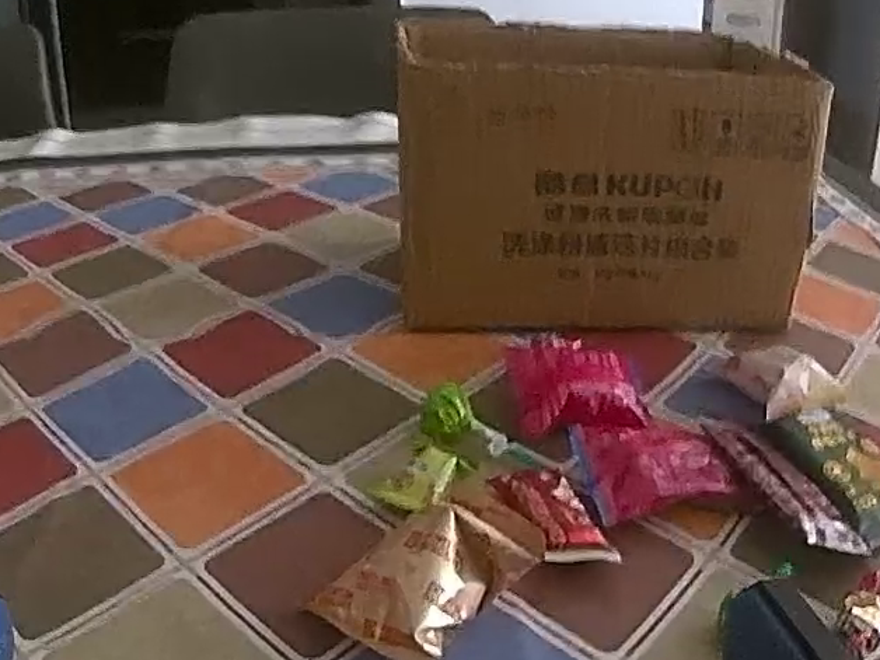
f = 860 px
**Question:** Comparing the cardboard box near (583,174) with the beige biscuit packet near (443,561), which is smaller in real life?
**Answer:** The beige biscuit packet

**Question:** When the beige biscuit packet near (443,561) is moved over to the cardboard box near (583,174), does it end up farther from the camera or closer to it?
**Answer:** Farther

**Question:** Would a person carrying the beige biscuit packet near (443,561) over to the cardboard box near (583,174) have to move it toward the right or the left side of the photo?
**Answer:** Right

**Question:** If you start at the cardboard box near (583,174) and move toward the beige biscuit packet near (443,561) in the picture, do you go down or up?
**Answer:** Down

